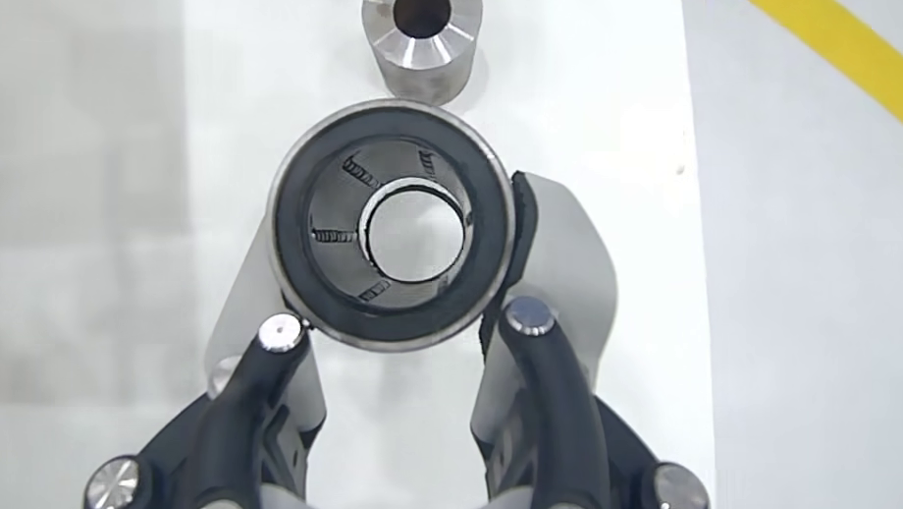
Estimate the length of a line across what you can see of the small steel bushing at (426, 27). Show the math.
Real size ≈ 3.7 cm
Opposite edges: (362, 15), (477, 37)
Size in pixels = √((477 - 362)² + (37 - 15)²) = 117 px
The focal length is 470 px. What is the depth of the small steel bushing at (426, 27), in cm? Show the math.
Depth = focal length · real size / size in pixels = 470 · 3.7 / 117 = 14.9 cm
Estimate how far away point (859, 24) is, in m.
0.732
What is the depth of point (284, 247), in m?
0.098
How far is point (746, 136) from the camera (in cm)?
74.5
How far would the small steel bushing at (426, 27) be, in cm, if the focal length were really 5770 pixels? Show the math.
Depth = focal length · real size / size in pixels = 5770 · 3.7 / 117 = 182.5 cm
